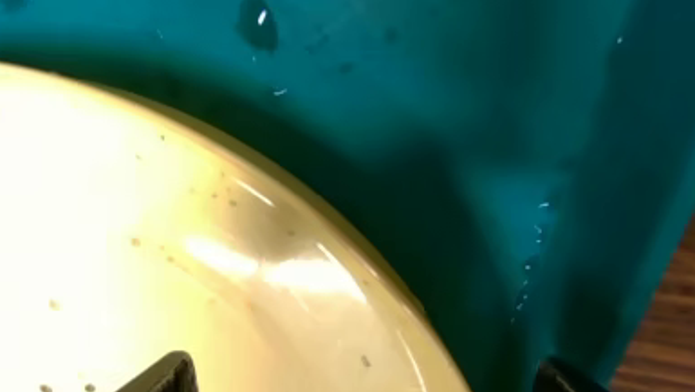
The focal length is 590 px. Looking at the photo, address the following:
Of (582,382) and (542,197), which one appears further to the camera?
(542,197)

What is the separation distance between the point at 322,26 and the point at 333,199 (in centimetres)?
3.2

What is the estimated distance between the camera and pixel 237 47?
0.328ft

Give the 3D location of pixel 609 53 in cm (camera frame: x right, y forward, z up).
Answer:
(4.1, 9.0, 2.3)

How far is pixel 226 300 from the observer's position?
4.69 inches

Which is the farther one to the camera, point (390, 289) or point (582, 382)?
point (390, 289)

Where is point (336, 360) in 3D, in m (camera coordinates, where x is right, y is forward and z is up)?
(-0.002, 0.121, -0.033)

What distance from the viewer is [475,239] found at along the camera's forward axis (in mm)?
107

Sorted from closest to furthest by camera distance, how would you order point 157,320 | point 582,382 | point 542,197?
point 582,382
point 542,197
point 157,320

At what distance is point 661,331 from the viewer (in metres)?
0.11

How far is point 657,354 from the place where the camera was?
114mm

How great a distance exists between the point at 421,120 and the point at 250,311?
52 mm

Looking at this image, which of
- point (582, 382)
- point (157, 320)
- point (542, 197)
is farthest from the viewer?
point (157, 320)

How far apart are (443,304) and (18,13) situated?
0.311ft

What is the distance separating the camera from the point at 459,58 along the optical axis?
0.10 m

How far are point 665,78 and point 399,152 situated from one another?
43mm

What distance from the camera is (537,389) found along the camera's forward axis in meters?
0.09

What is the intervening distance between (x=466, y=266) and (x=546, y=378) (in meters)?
0.03

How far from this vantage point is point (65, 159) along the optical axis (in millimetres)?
111

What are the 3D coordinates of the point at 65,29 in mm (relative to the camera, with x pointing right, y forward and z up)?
(-50, 104, 30)

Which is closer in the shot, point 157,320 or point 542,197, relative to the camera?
point 542,197

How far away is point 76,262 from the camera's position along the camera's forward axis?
0.12 meters

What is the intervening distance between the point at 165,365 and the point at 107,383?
5.8cm
